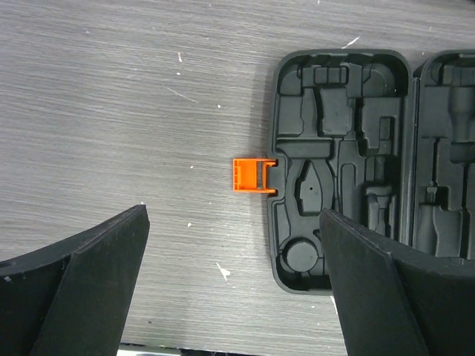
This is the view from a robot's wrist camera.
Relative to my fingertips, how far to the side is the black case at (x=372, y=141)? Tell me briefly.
14.1 cm to the right, roughly.
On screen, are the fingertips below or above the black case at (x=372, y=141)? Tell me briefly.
In the camera image, the fingertips are below the black case at (x=372, y=141).
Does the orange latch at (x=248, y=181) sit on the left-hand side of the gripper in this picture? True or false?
false
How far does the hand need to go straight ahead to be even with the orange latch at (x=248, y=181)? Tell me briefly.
11.7 cm or so.
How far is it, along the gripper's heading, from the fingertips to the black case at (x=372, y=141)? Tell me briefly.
Close to 14.0 cm.
